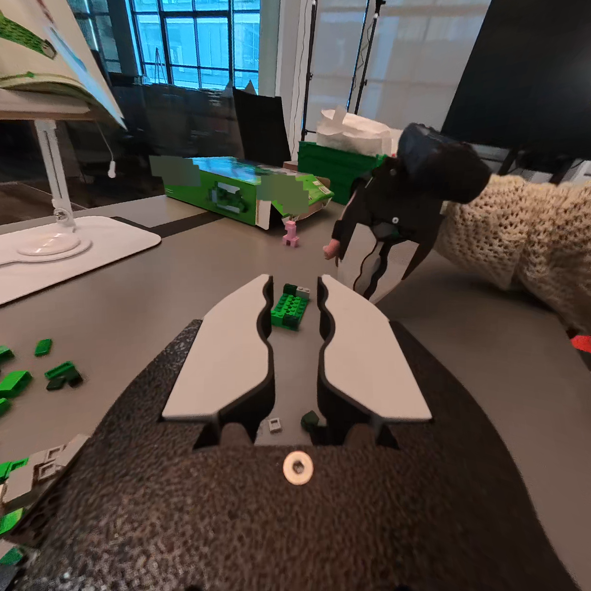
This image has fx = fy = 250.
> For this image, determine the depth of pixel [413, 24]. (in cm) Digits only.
300
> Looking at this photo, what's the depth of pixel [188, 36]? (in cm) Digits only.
406
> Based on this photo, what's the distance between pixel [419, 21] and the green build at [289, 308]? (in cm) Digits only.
450
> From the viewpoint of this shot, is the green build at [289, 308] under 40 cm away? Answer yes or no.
yes
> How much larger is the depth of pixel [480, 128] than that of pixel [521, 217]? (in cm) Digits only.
185
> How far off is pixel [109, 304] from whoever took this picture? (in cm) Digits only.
26
